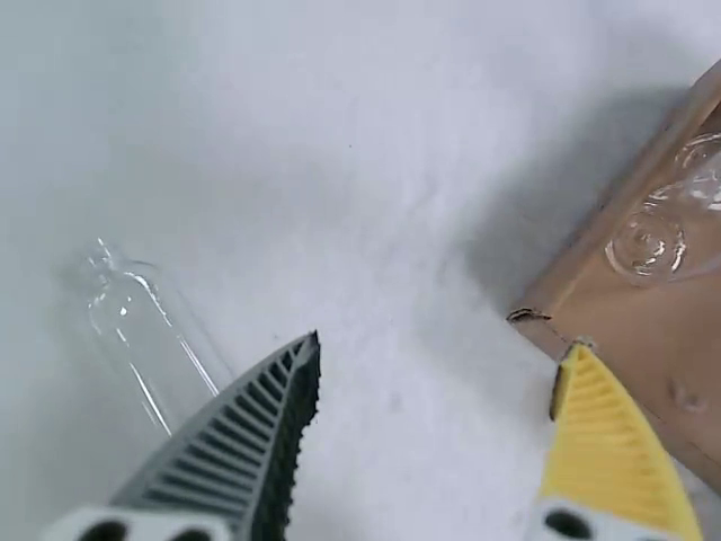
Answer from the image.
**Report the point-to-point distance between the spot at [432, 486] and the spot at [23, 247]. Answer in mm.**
207 millimetres.

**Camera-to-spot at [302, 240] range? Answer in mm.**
226 millimetres.

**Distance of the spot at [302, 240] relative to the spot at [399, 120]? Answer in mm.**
69 millimetres.

